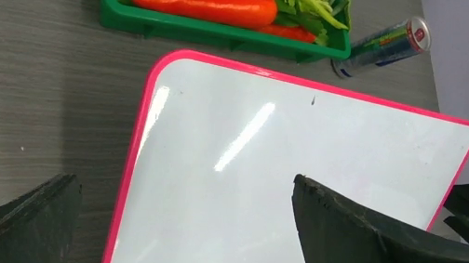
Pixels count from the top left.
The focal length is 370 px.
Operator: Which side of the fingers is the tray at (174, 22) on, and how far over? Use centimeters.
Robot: left: 1.4
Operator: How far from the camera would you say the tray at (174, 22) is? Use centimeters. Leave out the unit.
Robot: 38.1
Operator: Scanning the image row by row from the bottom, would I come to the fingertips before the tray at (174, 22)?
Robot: yes
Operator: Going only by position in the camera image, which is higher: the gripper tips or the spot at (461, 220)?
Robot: the gripper tips
